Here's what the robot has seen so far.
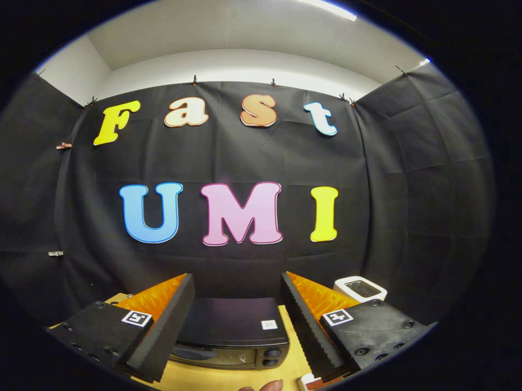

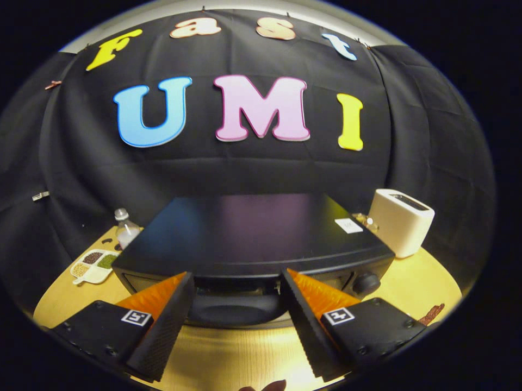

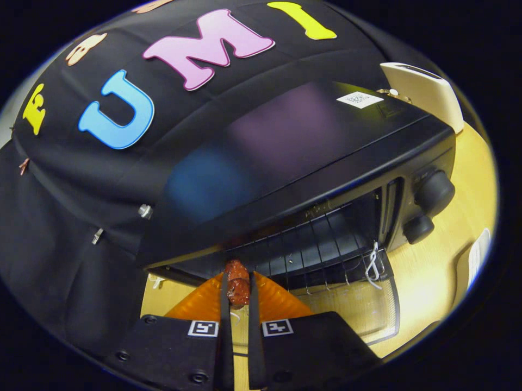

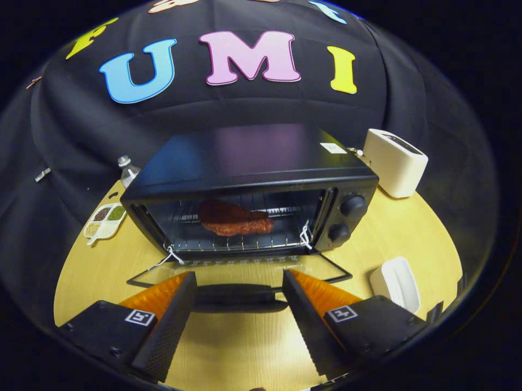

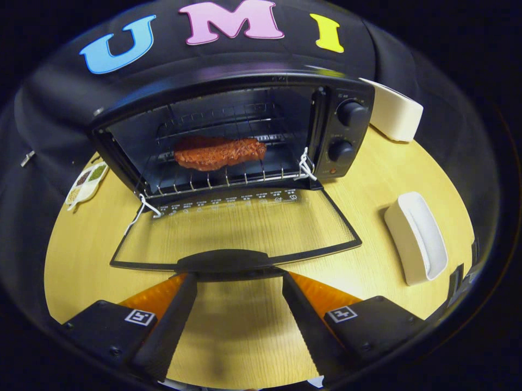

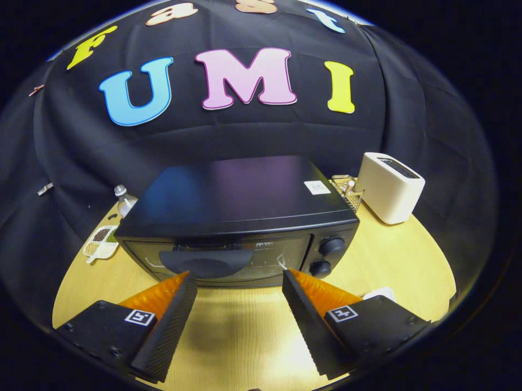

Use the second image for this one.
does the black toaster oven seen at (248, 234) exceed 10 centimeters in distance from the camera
Yes.
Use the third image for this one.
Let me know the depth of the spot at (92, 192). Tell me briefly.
55.0 centimeters from the camera.
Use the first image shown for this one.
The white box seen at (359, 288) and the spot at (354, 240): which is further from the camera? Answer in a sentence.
The spot at (354, 240) is the farther one.
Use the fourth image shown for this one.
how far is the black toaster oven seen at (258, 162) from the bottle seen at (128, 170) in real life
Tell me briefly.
Roughly 29.6 centimeters.
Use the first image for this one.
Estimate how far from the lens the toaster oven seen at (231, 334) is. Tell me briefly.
About 25.0 centimeters from the camera.
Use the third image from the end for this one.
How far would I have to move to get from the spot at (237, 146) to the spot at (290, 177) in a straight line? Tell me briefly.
Around 10.9 centimeters, point to point.
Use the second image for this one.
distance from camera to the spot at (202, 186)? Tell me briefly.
64.1 centimeters, roughly.
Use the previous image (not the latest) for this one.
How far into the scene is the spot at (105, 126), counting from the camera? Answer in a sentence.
The spot at (105, 126) sits about 11.9 centimeters away.
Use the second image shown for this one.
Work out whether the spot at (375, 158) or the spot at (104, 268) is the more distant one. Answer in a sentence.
The farther one is the spot at (375, 158).
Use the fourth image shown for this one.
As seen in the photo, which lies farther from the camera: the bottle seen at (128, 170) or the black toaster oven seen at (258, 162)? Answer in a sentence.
The bottle, it's more distant.
